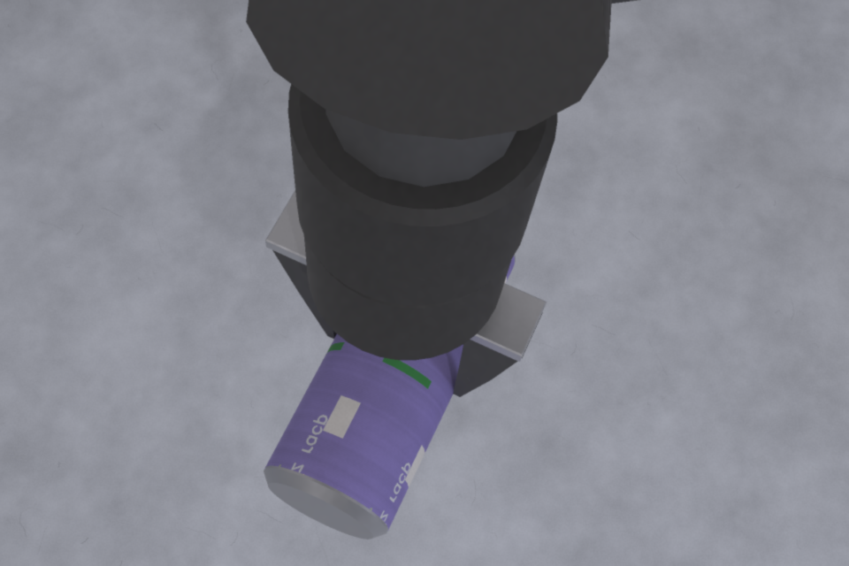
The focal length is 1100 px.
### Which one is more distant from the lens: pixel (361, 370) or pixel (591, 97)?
Pixel (591, 97)

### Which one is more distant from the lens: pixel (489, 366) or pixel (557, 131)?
Pixel (557, 131)

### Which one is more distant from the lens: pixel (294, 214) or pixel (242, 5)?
Pixel (242, 5)

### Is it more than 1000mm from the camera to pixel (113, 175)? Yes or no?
No

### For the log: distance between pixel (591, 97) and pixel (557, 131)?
42mm

